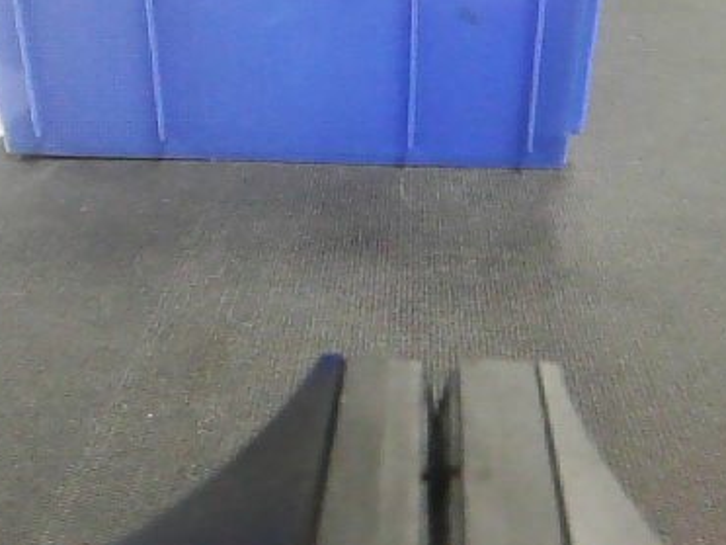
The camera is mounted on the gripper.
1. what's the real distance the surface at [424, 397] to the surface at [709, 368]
11.4 inches.
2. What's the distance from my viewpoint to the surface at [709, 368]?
14.4 inches.
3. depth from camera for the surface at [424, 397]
4.2 inches.
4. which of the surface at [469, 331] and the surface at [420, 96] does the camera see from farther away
The surface at [420, 96].
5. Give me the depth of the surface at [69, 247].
17.7 inches.
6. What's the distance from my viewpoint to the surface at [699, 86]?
27.3 inches.
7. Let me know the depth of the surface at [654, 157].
22.2 inches.
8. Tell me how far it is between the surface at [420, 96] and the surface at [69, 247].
7.7 inches.
